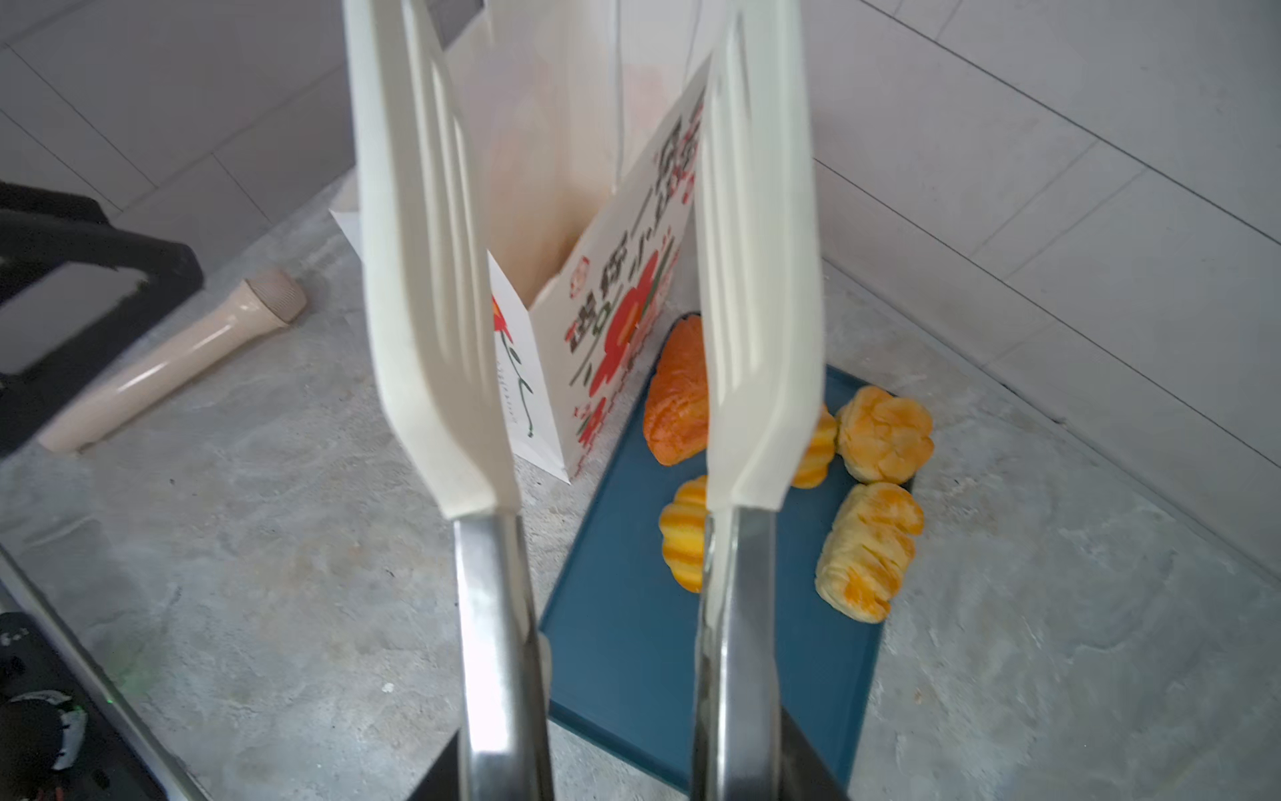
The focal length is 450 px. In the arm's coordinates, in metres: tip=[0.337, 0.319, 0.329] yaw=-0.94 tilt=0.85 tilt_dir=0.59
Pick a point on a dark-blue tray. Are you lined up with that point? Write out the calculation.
Dark-blue tray: at (624, 659)
Going straight down, the gripper lands at: (595, 644)
Gap right in the picture: about 0.025 m
Gap up in the picture: about -0.012 m
Picture right, in the arm's axes = (cos(yaw), sin(yaw)) = (cos(-0.94), sin(-0.94)) = (0.590, -0.808)
Picture up, in the arm's axes = (-sin(yaw), cos(yaw)) = (0.808, 0.590)
Move = gap right * picture right + gap up * picture up = 0.025 * (0.590, -0.808) + (-0.012) * (0.808, 0.590) = (0.005, -0.027) m
New position = tip + move = (0.337, 0.319) + (0.005, -0.027) = (0.342, 0.292) m
Distance to move = sqrt(0.005^2 + (-0.027)^2) = 0.027 m
Lined up (within 0.02 m)? 0.027 >= 0.02, so no
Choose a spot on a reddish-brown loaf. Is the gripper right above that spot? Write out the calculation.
Reddish-brown loaf: at (676, 402)
Going straight down, the gripper lands at: (595, 644)
Gap right in the picture: about 0.070 m
Gap up in the picture: about 0.186 m
Picture right, in the arm's axes = (cos(yaw), sin(yaw)) = (cos(-0.94), sin(-0.94)) = (0.590, -0.808)
Picture up, in the arm's axes = (-sin(yaw), cos(yaw)) = (0.808, 0.590)
Move = gap right * picture right + gap up * picture up = 0.070 * (0.590, -0.808) + 0.186 * (0.808, 0.590) = (0.192, 0.053) m
New position = tip + move = (0.337, 0.319) + (0.192, 0.053) = (0.529, 0.372) m
Distance to move = sqrt(0.192^2 + 0.053^2) = 0.199 m
Lined up (within 0.02 m)? 0.199 >= 0.02, so no
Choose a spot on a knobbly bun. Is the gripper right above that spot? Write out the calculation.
Knobbly bun: at (885, 432)
Going straight down, the gripper lands at: (595, 644)
Gap right in the picture: about 0.259 m
Gap up in the picture: about 0.160 m
Picture right, in the arm's axes = (cos(yaw), sin(yaw)) = (cos(-0.94), sin(-0.94)) = (0.590, -0.808)
Picture up, in the arm's axes = (-sin(yaw), cos(yaw)) = (0.808, 0.590)
Move = gap right * picture right + gap up * picture up = 0.259 * (0.590, -0.808) + 0.160 * (0.808, 0.590) = (0.282, -0.115) m
New position = tip + move = (0.337, 0.319) + (0.282, -0.115) = (0.619, 0.204) m
Distance to move = sqrt(0.282^2 + (-0.115)^2) = 0.305 m
Lined up (within 0.02 m)? 0.305 >= 0.02, so no
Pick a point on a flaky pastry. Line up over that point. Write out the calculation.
Flaky pastry: at (866, 548)
Going straight down, the gripper lands at: (595, 644)
Gap right in the picture: about 0.224 m
Gap up in the picture: about 0.066 m
Picture right, in the arm's axes = (cos(yaw), sin(yaw)) = (cos(-0.94), sin(-0.94)) = (0.590, -0.808)
Picture up, in the arm's axes = (-sin(yaw), cos(yaw)) = (0.808, 0.590)
Move = gap right * picture right + gap up * picture up = 0.224 * (0.590, -0.808) + 0.066 * (0.808, 0.590) = (0.185, -0.142) m
New position = tip + move = (0.337, 0.319) + (0.185, -0.142) = (0.522, 0.177) m
Distance to move = sqrt(0.185^2 + (-0.142)^2) = 0.233 m
Lined up already (within 0.02 m)? 0.233 >= 0.02, so no
